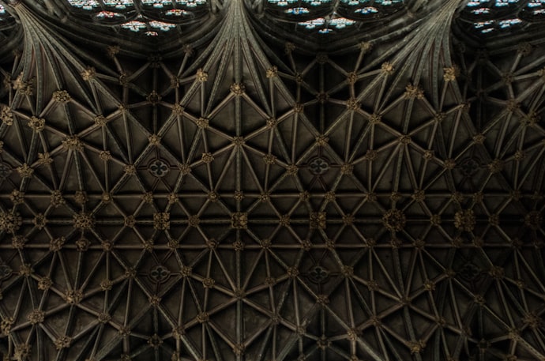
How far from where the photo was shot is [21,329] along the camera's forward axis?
16.9m

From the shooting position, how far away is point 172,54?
16800mm

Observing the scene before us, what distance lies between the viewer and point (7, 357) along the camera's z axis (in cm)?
1617

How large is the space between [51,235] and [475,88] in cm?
1538

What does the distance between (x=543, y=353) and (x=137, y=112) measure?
15.7m

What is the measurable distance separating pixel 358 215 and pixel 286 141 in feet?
12.6

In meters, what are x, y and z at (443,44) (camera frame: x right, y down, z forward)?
(5.06, -4.00, 15.52)

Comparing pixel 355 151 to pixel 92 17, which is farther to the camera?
pixel 355 151

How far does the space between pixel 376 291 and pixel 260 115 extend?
24.6 feet

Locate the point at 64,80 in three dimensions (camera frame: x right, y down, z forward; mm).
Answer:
(-6742, -3227, 16226)

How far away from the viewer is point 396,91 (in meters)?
17.0

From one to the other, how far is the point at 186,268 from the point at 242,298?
90.5 inches

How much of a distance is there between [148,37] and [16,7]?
442 cm

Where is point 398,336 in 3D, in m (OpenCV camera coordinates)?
(4.36, 5.40, 17.23)

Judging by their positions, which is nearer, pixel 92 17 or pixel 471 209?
pixel 92 17

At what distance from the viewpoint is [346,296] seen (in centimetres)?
1781

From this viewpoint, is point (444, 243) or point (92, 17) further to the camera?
point (444, 243)

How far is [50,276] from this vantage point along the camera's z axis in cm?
1742

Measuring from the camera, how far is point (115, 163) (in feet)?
57.6

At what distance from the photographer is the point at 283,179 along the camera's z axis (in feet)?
59.8

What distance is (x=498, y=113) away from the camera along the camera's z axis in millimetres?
17212
